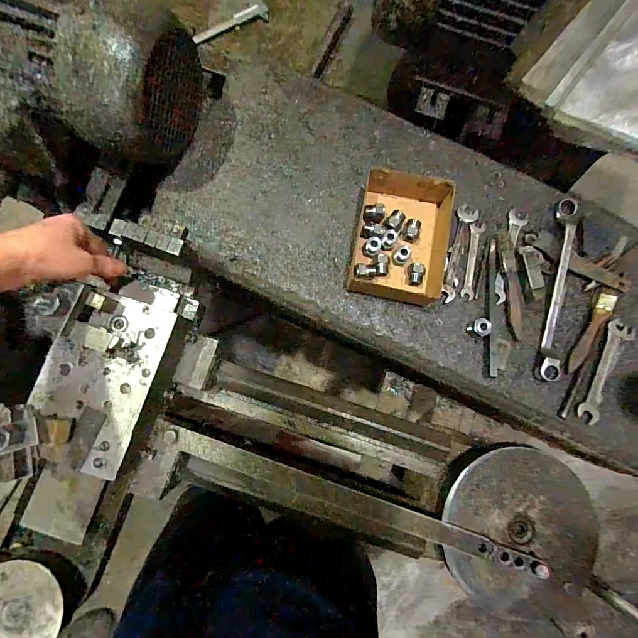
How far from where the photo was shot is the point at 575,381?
1.533 feet

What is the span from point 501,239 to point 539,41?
0.732 feet

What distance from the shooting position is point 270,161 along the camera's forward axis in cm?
51.4

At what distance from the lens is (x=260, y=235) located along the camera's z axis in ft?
1.62

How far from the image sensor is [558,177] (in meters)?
0.57

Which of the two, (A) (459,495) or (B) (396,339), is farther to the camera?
(B) (396,339)

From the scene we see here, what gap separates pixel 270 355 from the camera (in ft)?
1.89

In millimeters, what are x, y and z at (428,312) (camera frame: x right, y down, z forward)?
(150, -9, 487)

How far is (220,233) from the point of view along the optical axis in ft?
1.62

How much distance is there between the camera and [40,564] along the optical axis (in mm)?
372

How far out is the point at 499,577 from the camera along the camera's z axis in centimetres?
40.3

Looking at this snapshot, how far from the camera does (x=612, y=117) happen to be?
0.40 meters

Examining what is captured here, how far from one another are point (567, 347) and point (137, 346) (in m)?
0.54

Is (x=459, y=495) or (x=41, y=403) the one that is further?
(x=459, y=495)

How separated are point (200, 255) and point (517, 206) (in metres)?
0.46

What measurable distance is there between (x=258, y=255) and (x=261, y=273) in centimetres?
2.5

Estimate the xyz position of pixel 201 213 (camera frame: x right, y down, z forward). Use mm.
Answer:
(-165, -148, 499)

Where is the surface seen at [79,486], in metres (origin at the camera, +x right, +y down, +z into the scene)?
(-0.263, 0.183, 0.390)

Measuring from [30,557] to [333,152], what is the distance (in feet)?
1.99

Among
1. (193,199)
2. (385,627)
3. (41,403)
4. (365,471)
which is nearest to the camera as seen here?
(41,403)

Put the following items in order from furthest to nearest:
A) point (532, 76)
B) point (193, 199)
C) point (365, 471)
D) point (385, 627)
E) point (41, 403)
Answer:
point (385, 627) → point (365, 471) → point (193, 199) → point (532, 76) → point (41, 403)

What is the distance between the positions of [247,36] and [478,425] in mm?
832

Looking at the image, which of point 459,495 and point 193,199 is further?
point 193,199
